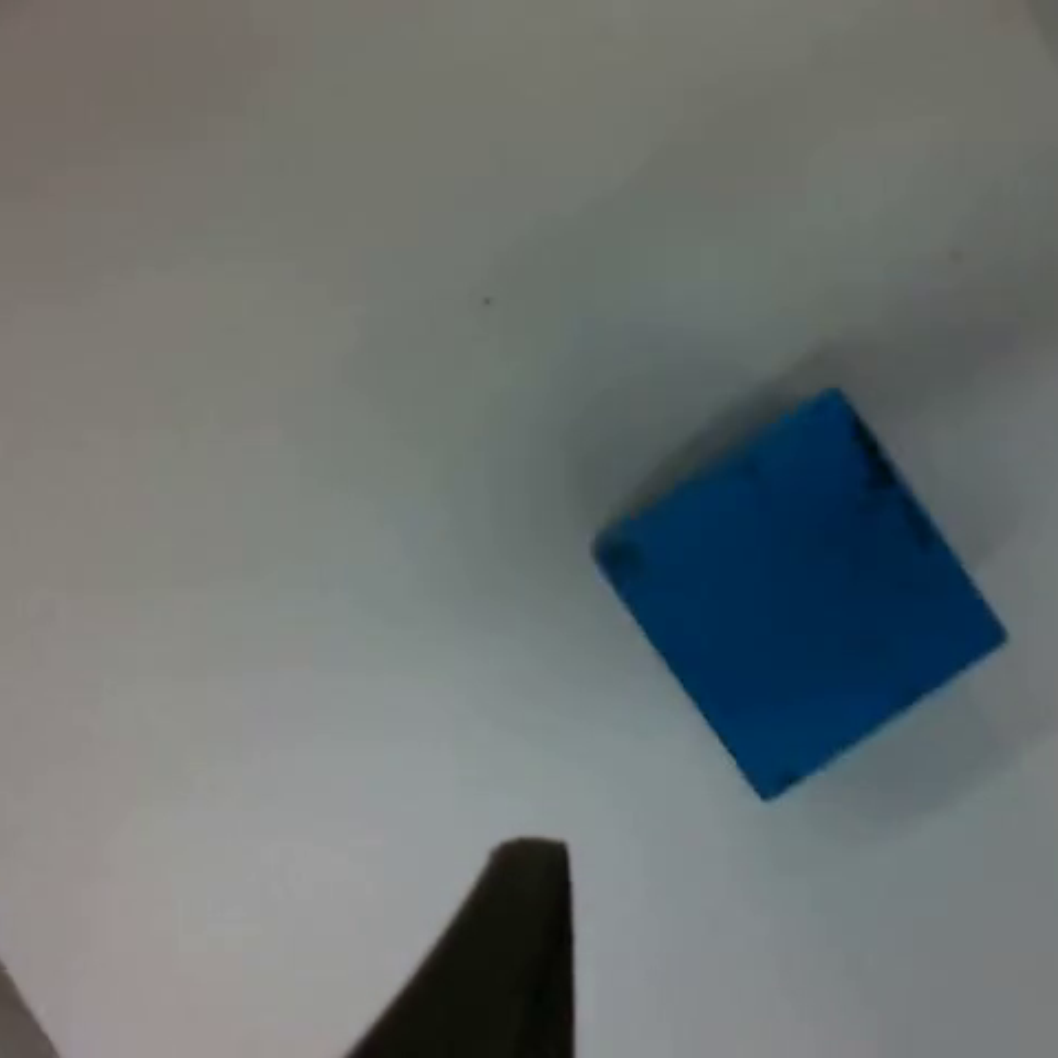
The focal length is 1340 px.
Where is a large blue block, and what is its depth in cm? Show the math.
Location: (801, 591)
Opposite edges: (671, 670), (917, 503)
Size in pixels = √((917 - 671)² + (670 - 503)²) = 297 px
Real size ≈ 4.9 cm
Depth = focal length × real size / size in pixels = 1340 × 4.9 / 297 = 22.1 cm
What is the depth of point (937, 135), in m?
0.262
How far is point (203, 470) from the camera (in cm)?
26.0
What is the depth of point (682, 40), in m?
0.260
